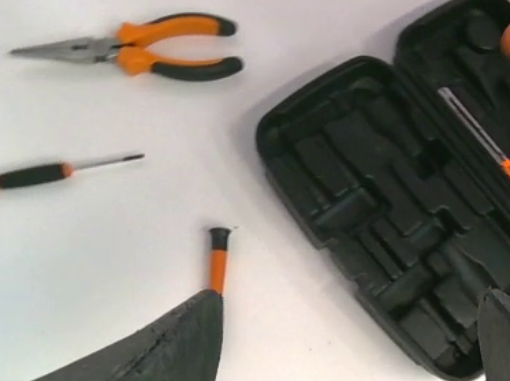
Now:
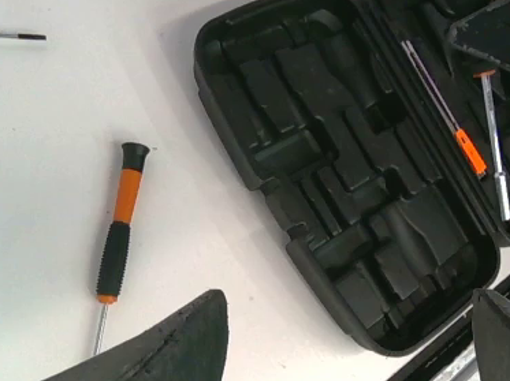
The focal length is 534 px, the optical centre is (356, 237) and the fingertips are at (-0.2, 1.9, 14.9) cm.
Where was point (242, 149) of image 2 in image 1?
[303, 218]
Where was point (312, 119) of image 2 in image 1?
[363, 178]
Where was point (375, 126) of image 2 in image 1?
[422, 172]
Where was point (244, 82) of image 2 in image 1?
[299, 159]
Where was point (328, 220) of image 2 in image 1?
[388, 266]
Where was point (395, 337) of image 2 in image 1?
[467, 363]
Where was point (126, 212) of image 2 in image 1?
[218, 285]
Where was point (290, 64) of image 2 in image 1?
[338, 134]
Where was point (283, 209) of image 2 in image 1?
[344, 264]
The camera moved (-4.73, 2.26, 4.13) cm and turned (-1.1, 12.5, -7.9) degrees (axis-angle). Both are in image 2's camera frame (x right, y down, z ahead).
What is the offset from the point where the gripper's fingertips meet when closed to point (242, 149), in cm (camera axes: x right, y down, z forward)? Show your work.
In image 1: (303, 218)
Lens distortion: small
Corrected for the turn = (303, 218) rotated by (1.1, -12.5, 7.9) degrees = (185, 191)
Disparity in x = 185 − 242 = -57 px
Pixels from centre = 185 − 356 = -171 px
Depth = (focal length × move right − pixels from centre × move ahead) / disparity = (534 × (-4.73) − (-171) × 4.13) / (-57) = (-2525.82 − (-706.23)) / (-57) = -1819.59 / (-57) = 31.9 cm
Right of the camera = (x − centre x) × depth / focal length = (242 − 356) × 31.9 / 534 = -6.8 cm
Down from the camera = (y − centre y) × depth / focal length = (149 − 237) × 31.9 / 534 = -5.3 cm
From the fingertips = (right, down, depth) − fingertips = (-6.8, -5.3, 31.9) − (-0.2, 1.9, 14.9) = (-6.6, -7.2, 17.0) cm
Would the fingertips close on that exact spot? no
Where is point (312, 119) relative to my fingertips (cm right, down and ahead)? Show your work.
In image 1: (363, 178)
Lens distortion: small
Corrected for the turn = (363, 178) rotated by (1.1, -12.5, 7.9) degrees = (254, 160)
Disparity in x = 254 − 312 = -58 px
Pixels from centre = 254 − 356 = -102 px
Depth = (focal length × move right − pixels from centre × move ahead) / disparity = (534 × (-4.73) − (-102) × 4.13) / (-58) = (-2525.82 − (-421.26)) / (-58) = -2104.56 / (-58) = 36.3 cm
Right of the camera = (x − centre x) × depth / focal length = (312 − 356) × 36.3 / 534 = -3.0 cm
Down from the camera = (y − centre y) × depth / focal length = (119 − 237) × 36.3 / 534 = -8.0 cm
From the fingertips = (right, down, depth) − fingertips = (-3.0, -8.0, 36.3) − (-0.2, 1.9, 14.9) = (-2.8, -9.9, 21.4) cm
Would the fingertips close on that exact spot? no
